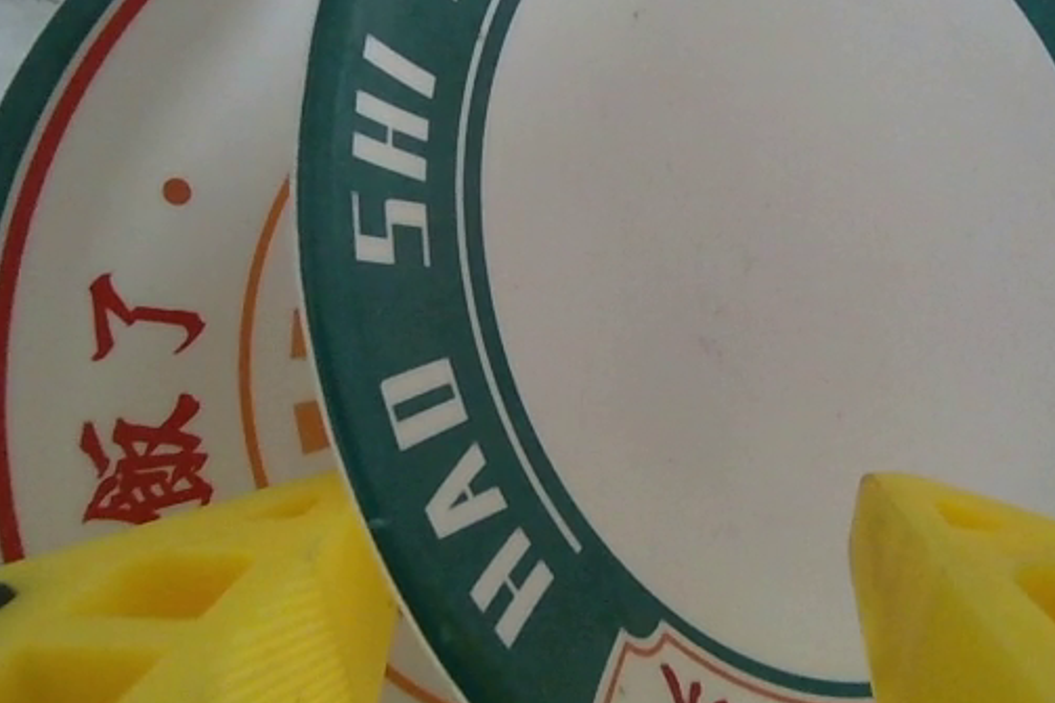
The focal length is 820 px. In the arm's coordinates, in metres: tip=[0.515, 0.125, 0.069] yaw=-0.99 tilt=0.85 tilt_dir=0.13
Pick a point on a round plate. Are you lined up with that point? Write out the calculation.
Round plate: pixel (133, 374)
Where the gripper would land if it went straight down: (546, 497)
Gap right in the image ~ -0.054 m
Gap up in the image ~ 0.014 m
Image right, in the arm's axes = (cos(yaw), sin(yaw)) = (cos(-0.99), sin(-0.99)) = (0.549, -0.836)
Image up, in the arm's axes = (-sin(yaw), cos(yaw)) = (0.836, 0.549)
Move = gap right * image right + gap up * image up = -0.054 * (0.549, -0.836) + 0.014 * (0.836, 0.549) = (-0.018, 0.053) m
New position = tip + move = (0.515, 0.125) + (-0.018, 0.053) = (0.497, 0.178) m
Distance to move = sqrt((-0.018)**2 + 0.053**2) = 0.056 m
Lined up (within 0.02 m)? 0.056 >= 0.02, so no
